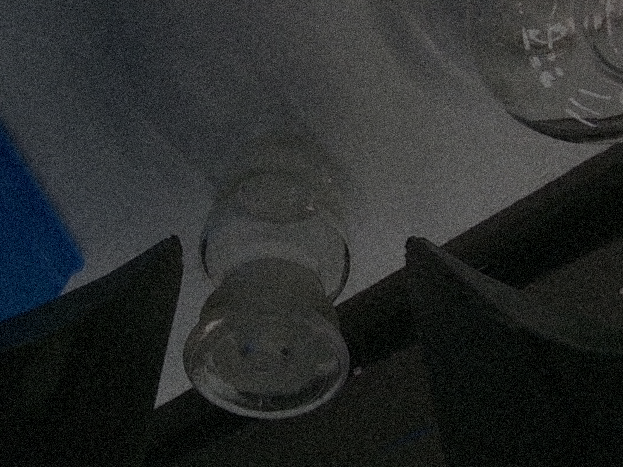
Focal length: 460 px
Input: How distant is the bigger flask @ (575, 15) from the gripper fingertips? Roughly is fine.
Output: Measured from the fingertips, the bigger flask @ (575, 15) is 98 mm away.
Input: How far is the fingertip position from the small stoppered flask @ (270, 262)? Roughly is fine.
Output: Measured at the fingertips, my distance to the small stoppered flask @ (270, 262) is 31 mm.
